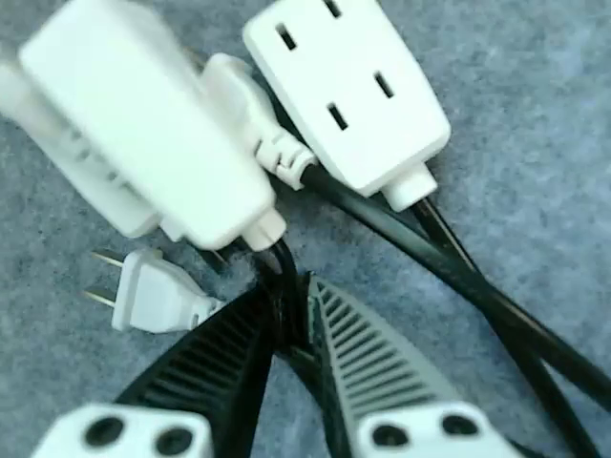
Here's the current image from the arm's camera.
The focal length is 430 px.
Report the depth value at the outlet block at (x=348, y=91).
Around 0.103 m.
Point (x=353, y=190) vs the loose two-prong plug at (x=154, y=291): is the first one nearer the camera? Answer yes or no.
Yes.
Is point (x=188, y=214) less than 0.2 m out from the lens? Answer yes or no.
Yes.
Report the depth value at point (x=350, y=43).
Around 0.102 m.
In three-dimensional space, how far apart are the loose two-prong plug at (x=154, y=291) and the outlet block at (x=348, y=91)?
Around 0.086 m.
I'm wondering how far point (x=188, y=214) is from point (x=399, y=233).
Around 0.049 m.
